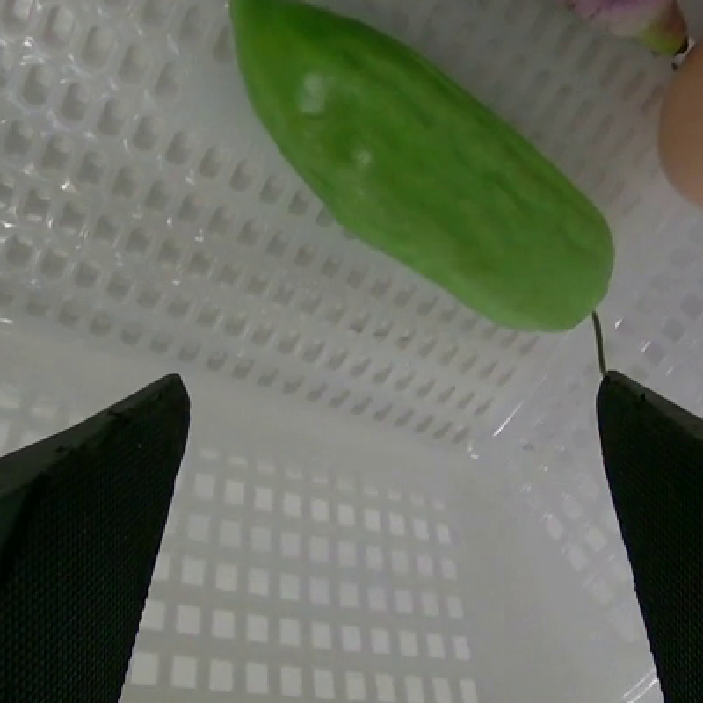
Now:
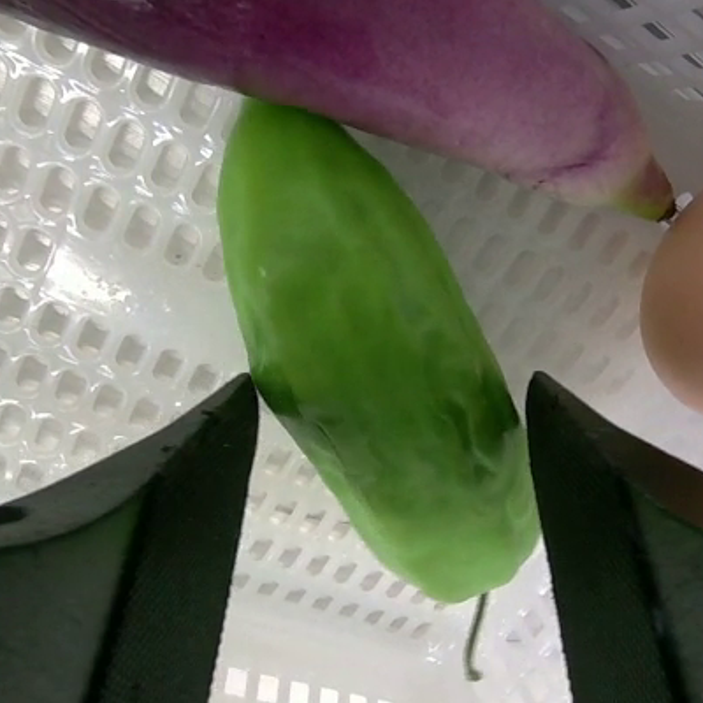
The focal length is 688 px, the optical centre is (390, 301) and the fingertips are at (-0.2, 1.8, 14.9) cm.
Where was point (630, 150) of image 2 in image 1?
out of view
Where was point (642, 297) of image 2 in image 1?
[659, 129]
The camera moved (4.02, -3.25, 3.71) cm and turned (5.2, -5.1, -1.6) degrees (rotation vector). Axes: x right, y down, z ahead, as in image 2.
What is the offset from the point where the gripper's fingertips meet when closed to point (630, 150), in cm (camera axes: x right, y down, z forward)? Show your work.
Same point in image 1: out of view, so can't triangulate
Depth ≈ 13.8 cm
Right of the camera = (x - centre x) · depth / focal length = (630 - 390) · 13.8 / 688 = 4.8 cm
Down from the camera = (y - centre y) · depth / focal length = (150 - 301) · 13.8 / 688 = -3.0 cm
Offset = (right, down, depth) - fingertips = (4.8, -3.0, 13.8) - (-0.2, 1.8, 14.9) = (5.0, -4.8, -1.1) cm
Would closing now pinch that exact spot? no
